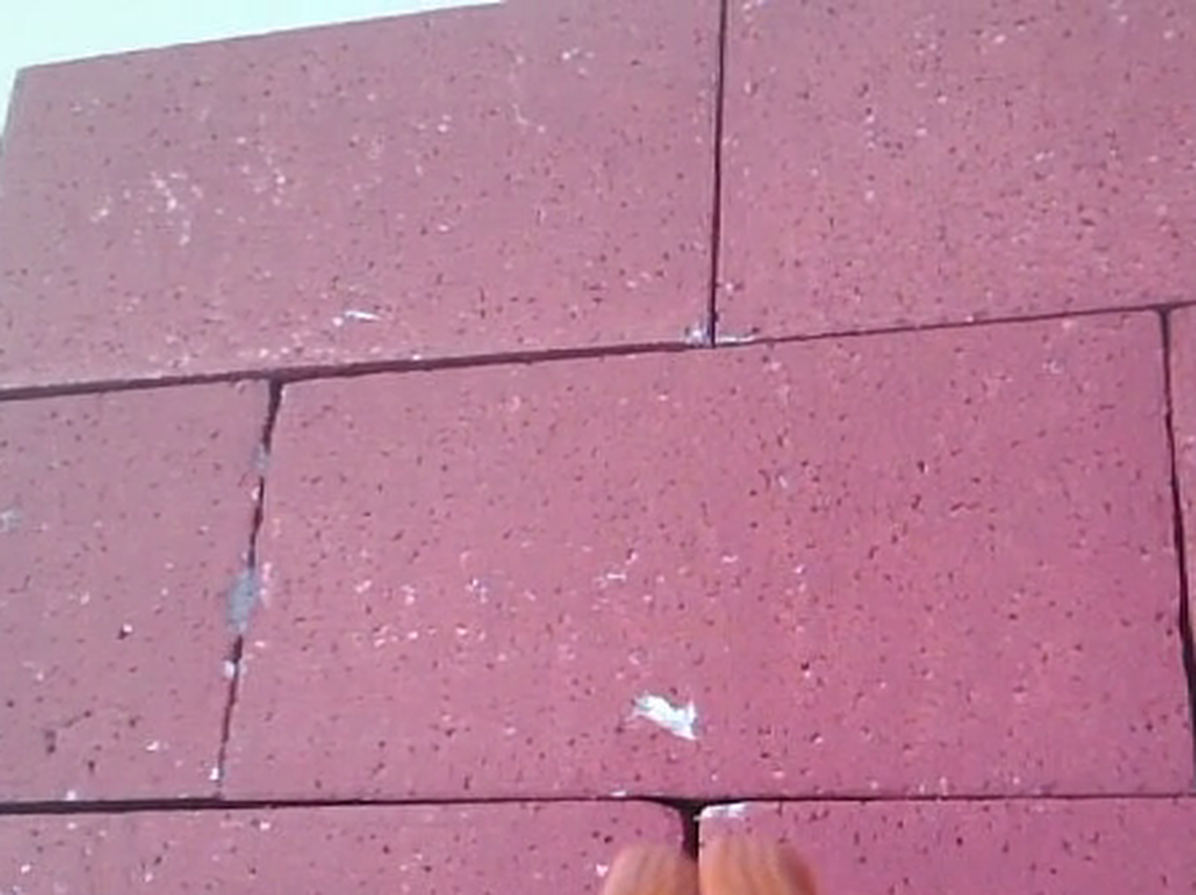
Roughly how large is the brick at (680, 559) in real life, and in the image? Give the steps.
Real size ≈ 23.2 cm
Edges: (262, 564), (1173, 554)
Size in the image = √((1173 - 262)² + (564 - 554)²) = 911 px
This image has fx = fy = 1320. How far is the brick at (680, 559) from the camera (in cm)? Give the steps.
Distance from the camera = focal length · real size / size in the image = 1320 · 23.2 / 911 = 33.6 cm
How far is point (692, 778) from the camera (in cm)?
31.4
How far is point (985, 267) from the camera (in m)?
0.335
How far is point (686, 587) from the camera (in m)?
0.329
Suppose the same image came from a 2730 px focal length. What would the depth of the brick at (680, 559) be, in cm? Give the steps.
Distance from the camera = focal length · real size / size in the image = 2730 · 23.2 / 911 = 69.5 cm
